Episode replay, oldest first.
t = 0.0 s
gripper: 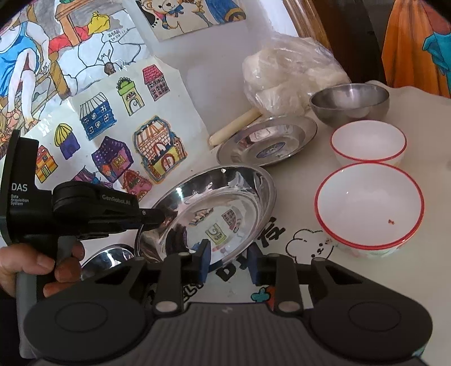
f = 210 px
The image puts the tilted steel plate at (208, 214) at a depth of 9 in.
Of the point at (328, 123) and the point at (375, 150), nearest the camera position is the point at (375, 150).
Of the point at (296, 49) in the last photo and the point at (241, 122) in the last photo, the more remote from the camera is the point at (241, 122) in the last photo.
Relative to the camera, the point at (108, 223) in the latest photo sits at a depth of 7 in.
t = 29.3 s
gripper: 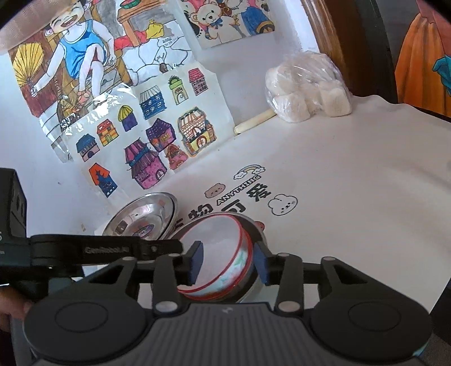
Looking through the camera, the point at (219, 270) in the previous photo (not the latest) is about 7 in away.
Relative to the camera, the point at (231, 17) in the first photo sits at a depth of 14 in.
